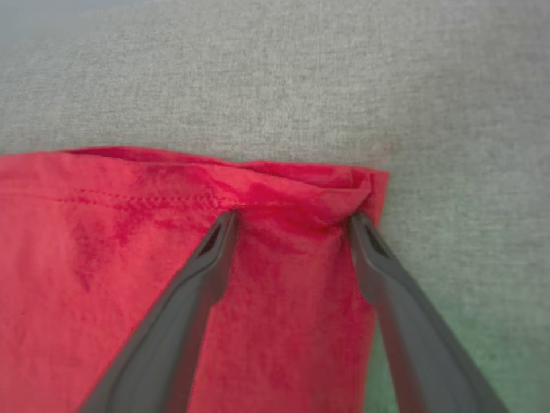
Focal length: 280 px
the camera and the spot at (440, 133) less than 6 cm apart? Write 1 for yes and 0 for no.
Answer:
0
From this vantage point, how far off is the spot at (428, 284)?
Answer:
10 cm
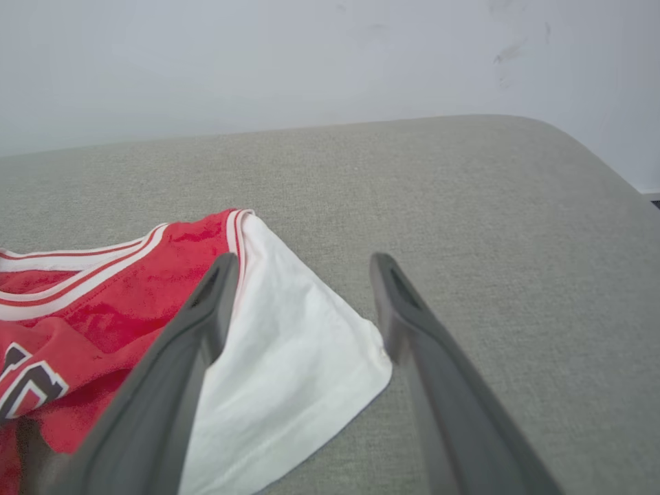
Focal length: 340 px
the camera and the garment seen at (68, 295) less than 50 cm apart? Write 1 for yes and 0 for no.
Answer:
1
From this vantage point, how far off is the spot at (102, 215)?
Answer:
28 cm
